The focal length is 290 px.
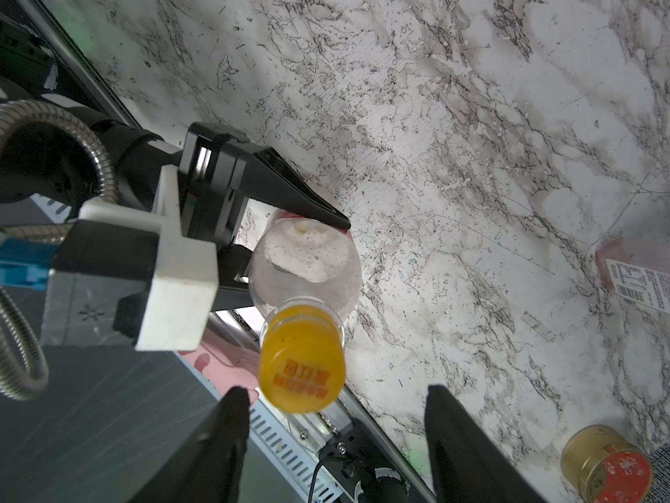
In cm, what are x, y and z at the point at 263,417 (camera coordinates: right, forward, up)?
(-8.9, 37.1, -19.2)

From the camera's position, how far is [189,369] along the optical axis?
0.35m

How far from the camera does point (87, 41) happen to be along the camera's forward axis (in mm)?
280

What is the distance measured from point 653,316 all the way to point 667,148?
204mm

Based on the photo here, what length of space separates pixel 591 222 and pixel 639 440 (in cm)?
32.5

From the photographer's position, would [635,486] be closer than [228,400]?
No

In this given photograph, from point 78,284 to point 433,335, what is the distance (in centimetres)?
35.3

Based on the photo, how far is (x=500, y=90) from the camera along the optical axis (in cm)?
31.3

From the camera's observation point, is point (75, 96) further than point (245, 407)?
Yes

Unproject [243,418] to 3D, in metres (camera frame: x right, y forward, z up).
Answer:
(-0.029, 0.094, -0.049)

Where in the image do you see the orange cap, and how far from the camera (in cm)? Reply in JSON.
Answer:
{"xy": [302, 376], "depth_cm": 9.4}

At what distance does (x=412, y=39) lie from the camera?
11.71 inches

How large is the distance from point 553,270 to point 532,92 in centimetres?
20.1

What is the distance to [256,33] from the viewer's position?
0.941ft

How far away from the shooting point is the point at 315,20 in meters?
0.29

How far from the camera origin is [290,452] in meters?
0.38

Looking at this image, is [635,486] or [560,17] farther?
[635,486]

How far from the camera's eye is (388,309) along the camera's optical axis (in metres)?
0.35

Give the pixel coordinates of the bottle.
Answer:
(310, 267)
